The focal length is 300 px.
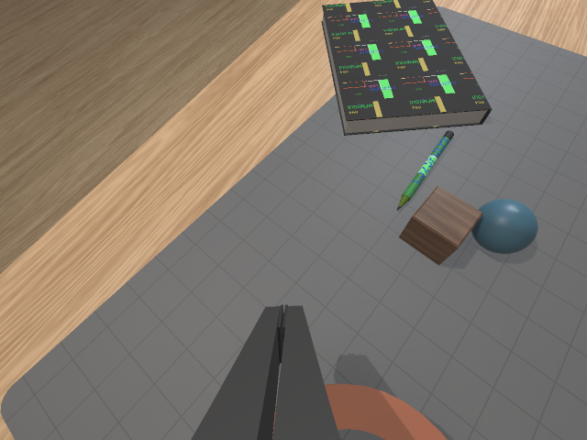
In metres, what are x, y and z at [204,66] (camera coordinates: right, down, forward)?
(-0.541, -0.930, 1.823)

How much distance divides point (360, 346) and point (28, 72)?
8.406 feet

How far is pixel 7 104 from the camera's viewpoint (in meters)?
1.727

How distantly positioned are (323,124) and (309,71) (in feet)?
0.271

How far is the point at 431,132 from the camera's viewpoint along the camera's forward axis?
29.0cm

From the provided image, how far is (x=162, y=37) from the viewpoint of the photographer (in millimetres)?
1987

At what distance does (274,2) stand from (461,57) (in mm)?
2307

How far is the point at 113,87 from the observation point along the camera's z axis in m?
1.763

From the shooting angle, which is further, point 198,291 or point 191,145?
point 191,145

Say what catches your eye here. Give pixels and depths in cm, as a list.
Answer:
- pen [426,169]: 26.0 cm
- book [398,69]: 30.6 cm
- ball [505,226]: 20.1 cm
- cube [440,225]: 20.3 cm

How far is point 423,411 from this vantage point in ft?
0.603

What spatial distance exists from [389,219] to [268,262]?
104 mm

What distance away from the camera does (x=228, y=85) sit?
0.334 m

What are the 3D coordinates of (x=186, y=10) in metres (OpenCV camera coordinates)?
(-0.756, -1.482, 2.130)

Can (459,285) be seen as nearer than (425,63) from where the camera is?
Yes

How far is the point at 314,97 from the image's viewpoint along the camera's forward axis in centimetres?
32.0

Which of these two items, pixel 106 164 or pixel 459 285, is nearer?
pixel 459 285

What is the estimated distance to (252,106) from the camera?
1.039 ft
